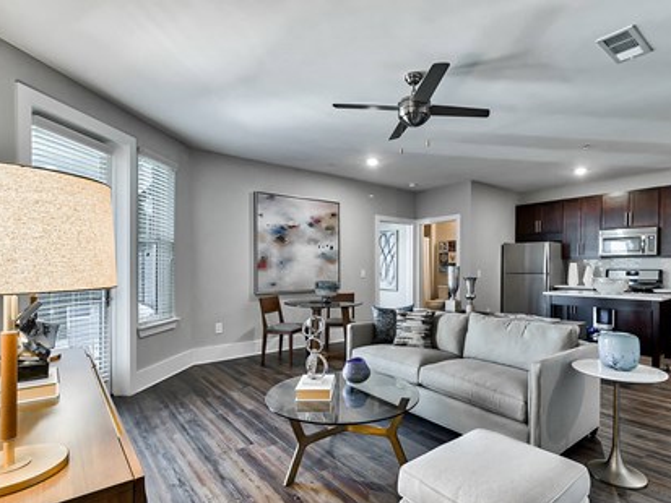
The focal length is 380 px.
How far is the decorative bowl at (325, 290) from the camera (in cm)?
442.2
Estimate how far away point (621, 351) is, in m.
2.064
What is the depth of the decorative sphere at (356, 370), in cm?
235.4
